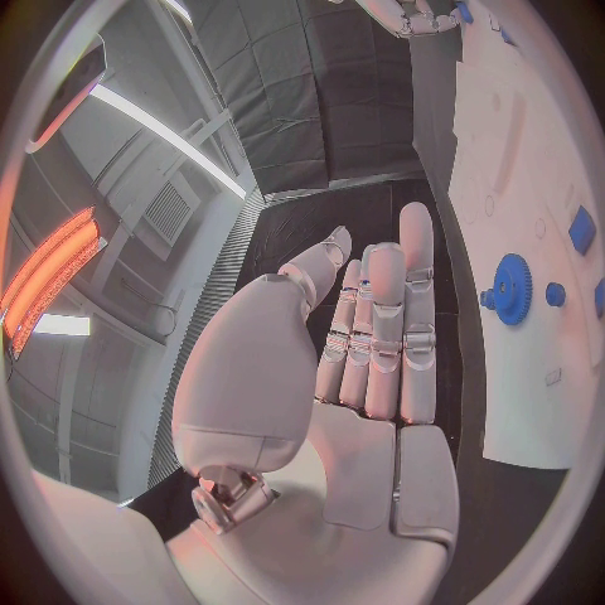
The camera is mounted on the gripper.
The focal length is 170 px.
How far back from the lens is pixel (232, 253)? Give it in cm. Digits only.
141.2
Find the depth of pixel (257, 224). Give it in cm. Digits only.
141.9
distance camera pixel (203, 270)
Give it in cm. Digits only.
154.2
Camera distance of pixel (345, 125)? Give it in cm. Digits only.
87.9
